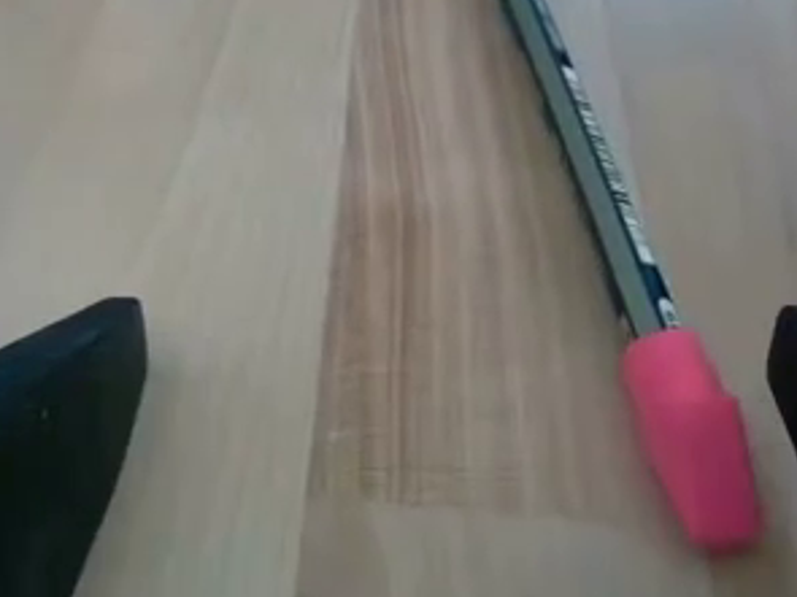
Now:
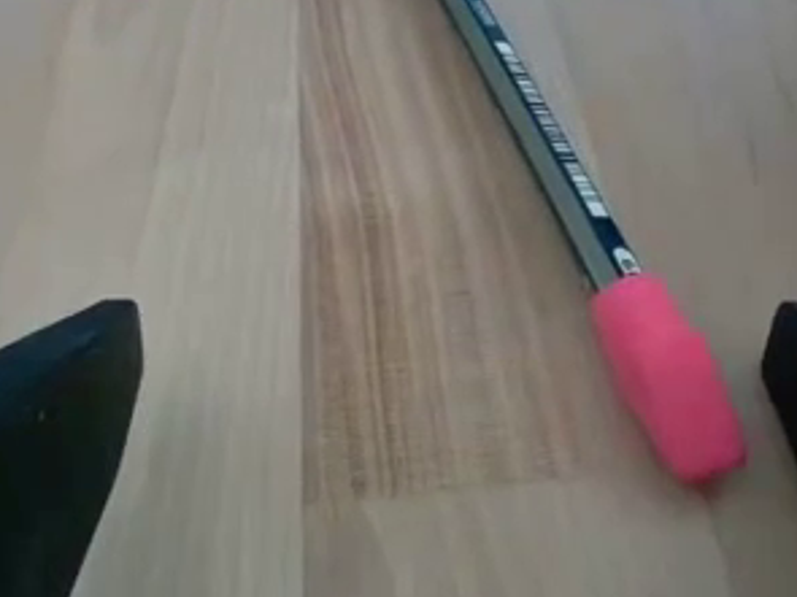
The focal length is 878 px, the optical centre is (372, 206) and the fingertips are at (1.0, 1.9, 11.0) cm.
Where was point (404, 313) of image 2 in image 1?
[432, 318]
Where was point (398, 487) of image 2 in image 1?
[406, 494]
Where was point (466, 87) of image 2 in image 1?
[521, 103]
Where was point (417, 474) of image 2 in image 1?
[427, 484]
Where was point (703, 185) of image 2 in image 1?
[742, 250]
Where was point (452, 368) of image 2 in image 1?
[474, 384]
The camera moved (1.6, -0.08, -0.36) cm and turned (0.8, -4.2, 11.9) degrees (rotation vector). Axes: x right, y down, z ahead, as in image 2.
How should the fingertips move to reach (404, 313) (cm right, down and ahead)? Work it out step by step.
Match in image 1: (432, 318)
Lens distortion: small
Corrected for the turn = (432, 318) rotated by (-0.8, 4.2, -11.9) degrees = (520, 310)
Disparity in x = 520 − 404 = 116 px
Pixels from centre = 520 − 372 = 148 px
Depth = (focal length × move right − pixels from centre × move ahead) / disparity = (878 × 1.6 − 148 × (-0.36)) / 116 = (1404.8 − (-53.28)) / 116 = 1458.08 / 116 = 12.6 cm
Right of the camera = (x − centre x) × depth / focal length = (404 − 372) × 12.6 / 878 = 0.5 cm
Down from the camera = (y − centre y) × depth / focal length = (313 − 206) × 12.6 / 878 = 1.5 cm
Offset = (right, down, depth) − fingertips = (0.5, 1.5, 12.6) − (1.0, 1.9, 11.0) = (-0.5, -0.4, 1.6) cm
Would the fingertips close on that exact spot? no
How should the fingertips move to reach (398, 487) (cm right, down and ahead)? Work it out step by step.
Match in image 1: (406, 494)
Lens distortion: small
Corrected for the turn = (406, 494) rotated by (-0.8, 4.2, -11.9) degrees = (531, 490)
Disparity in x = 531 − 398 = 133 px
Pixels from centre = 531 − 372 = 159 px
Depth = (focal length × move right − pixels from centre × move ahead) / disparity = (878 × 1.6 − 159 × (-0.36)) / 133 = (1404.8 − (-57.24)) / 133 = 1462.04 / 133 = 11.0 cm
Right of the camera = (x − centre x) × depth / focal length = (398 − 372) × 11.0 / 878 = 0.3 cm
Down from the camera = (y − centre y) × depth / focal length = (487 − 206) × 11.0 / 878 = 3.5 cm
Offset = (right, down, depth) − fingertips = (0.3, 3.5, 11.0) − (1.0, 1.9, 11.0) = (-0.7, 1.6, 0.0) cm
Would the fingertips close on that exact spot? maybe
